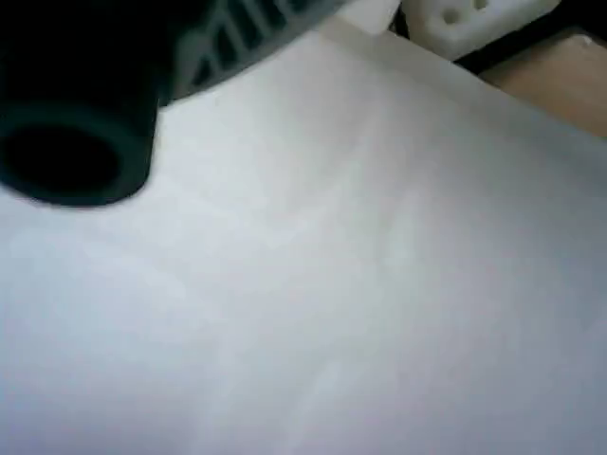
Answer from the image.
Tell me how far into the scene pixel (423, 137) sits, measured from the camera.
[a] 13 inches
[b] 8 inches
b
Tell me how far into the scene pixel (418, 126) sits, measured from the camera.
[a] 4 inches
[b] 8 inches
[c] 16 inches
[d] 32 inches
b
